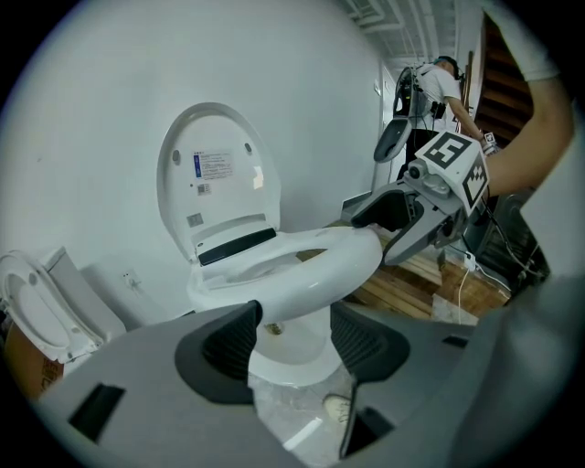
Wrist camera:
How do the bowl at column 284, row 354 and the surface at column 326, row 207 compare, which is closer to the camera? bowl at column 284, row 354
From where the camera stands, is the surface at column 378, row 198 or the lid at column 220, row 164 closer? surface at column 378, row 198
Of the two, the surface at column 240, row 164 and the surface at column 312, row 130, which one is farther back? surface at column 312, row 130
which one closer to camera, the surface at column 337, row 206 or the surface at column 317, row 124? surface at column 317, row 124
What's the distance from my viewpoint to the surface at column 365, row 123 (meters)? 1.11
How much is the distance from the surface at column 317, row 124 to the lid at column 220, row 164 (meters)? 0.69
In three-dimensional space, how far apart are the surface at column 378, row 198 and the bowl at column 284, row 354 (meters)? 0.59
